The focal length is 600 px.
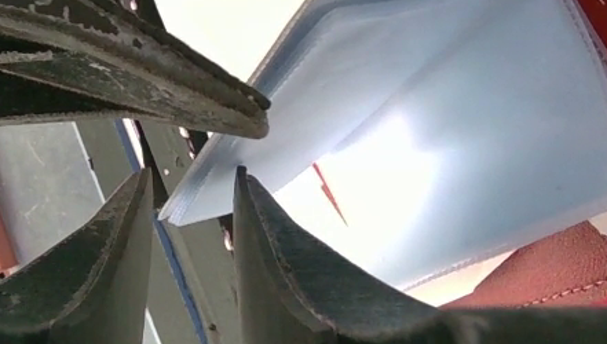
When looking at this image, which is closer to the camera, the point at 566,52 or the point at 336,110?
the point at 566,52

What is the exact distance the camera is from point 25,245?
1.849 ft

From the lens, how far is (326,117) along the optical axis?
0.16m

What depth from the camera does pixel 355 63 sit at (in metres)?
0.14

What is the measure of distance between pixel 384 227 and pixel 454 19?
2.74 inches

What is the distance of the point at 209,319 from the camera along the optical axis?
306 millimetres

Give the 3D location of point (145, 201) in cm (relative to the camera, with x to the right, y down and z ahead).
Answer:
(-3.4, 0.6, 12.3)

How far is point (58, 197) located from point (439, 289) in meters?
0.34

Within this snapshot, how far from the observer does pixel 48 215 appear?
0.47 m

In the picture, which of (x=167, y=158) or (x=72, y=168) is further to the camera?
(x=72, y=168)

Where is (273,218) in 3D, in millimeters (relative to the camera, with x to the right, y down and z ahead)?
(-6, 8, 112)

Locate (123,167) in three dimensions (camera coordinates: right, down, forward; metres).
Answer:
(-0.100, -0.002, 0.319)

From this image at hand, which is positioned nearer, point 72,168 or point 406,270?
point 406,270

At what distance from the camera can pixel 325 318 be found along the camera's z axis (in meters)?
0.07

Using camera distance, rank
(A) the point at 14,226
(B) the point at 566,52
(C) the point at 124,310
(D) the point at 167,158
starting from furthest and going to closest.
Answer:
(A) the point at 14,226
(D) the point at 167,158
(B) the point at 566,52
(C) the point at 124,310

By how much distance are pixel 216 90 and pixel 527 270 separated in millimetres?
97

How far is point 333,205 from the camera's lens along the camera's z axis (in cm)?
20.3

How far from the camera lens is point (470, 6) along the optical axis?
13.1cm

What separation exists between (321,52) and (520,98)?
0.142ft

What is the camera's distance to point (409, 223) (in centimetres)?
17.3

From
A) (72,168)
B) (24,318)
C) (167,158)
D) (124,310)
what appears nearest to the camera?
(24,318)

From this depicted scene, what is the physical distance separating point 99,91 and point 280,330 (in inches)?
2.22
